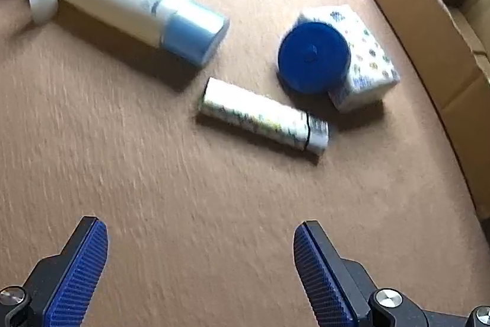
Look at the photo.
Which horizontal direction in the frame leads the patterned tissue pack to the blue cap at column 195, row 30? left
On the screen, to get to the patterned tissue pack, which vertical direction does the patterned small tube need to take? up
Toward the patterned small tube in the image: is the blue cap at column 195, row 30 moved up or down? down
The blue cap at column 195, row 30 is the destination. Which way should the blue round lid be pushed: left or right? left
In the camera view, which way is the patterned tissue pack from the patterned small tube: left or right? right
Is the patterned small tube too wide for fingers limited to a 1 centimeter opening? yes
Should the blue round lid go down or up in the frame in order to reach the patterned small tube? down
